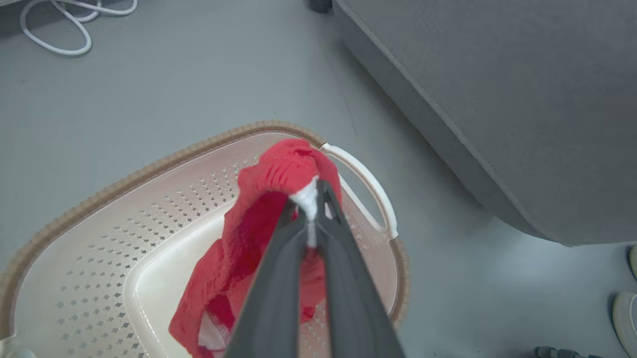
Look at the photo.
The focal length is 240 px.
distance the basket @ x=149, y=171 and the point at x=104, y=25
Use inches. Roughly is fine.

Approx. 16 in

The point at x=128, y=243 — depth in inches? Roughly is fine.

Approx. 10 in

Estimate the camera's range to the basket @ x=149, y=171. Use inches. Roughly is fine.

Approx. 8 in

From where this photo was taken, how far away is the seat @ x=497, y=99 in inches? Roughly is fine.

Approx. 11 in

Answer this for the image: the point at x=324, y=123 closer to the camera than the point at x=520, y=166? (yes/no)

No

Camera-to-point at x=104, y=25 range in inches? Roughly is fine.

Approx. 16 in

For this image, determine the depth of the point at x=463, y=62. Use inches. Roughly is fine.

Approx. 12 in

